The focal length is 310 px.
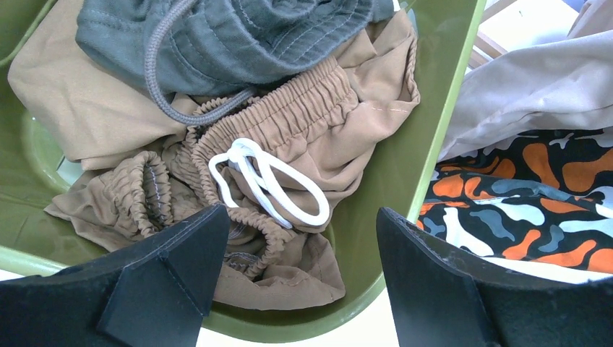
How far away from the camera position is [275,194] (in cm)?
16.2

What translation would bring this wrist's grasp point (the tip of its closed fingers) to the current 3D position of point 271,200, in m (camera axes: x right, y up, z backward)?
(-0.019, 0.003, -0.037)

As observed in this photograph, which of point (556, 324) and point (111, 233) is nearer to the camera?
point (556, 324)

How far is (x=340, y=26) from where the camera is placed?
0.649 ft

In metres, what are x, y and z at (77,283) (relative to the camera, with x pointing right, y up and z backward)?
(-0.043, -0.019, -0.057)

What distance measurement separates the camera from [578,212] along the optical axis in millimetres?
225

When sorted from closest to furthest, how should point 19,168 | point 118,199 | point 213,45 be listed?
point 213,45
point 118,199
point 19,168

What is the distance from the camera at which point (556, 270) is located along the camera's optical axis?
0.815 ft

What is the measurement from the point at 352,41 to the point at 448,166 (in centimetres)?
14.2

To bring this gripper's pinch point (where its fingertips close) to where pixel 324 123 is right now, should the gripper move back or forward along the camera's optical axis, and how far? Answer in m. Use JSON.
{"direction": "forward", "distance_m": 0.052}

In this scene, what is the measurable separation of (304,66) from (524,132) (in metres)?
0.198

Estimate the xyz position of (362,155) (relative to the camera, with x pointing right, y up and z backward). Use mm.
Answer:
(36, 15, -218)

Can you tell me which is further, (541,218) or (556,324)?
(541,218)

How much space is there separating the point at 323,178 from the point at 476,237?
0.160 m

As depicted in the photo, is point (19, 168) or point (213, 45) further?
point (19, 168)

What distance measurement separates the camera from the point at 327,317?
158mm

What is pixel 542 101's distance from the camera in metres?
0.205

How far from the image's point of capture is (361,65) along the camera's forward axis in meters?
0.254

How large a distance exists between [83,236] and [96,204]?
0.036m

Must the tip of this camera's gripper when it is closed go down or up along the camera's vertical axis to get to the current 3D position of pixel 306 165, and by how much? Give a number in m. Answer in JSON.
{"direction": "up", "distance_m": 0.024}

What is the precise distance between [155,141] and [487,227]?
0.270m

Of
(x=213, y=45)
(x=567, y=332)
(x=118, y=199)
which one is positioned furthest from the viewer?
(x=118, y=199)

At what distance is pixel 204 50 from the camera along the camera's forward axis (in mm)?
169

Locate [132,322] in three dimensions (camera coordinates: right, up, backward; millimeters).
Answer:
(-42, -34, -73)

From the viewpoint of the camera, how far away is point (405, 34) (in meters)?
0.254

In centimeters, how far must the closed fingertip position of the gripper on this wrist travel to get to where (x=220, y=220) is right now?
3.7

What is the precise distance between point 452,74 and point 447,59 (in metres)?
0.018
